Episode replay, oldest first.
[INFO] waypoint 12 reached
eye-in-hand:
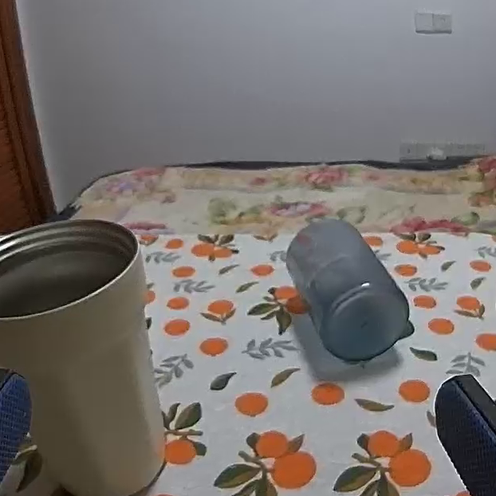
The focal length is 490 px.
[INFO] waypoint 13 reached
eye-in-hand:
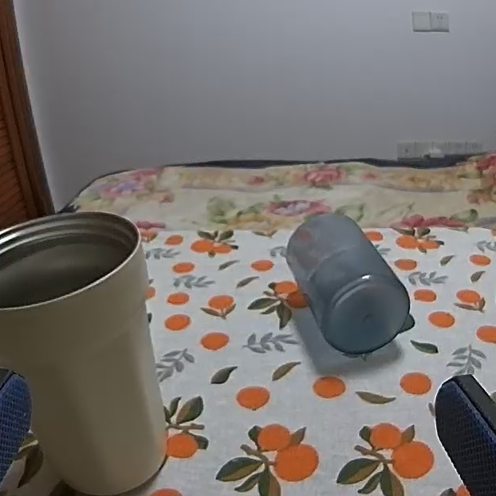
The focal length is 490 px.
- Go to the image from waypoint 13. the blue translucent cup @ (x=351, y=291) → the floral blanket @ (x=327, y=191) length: 105.4 cm.
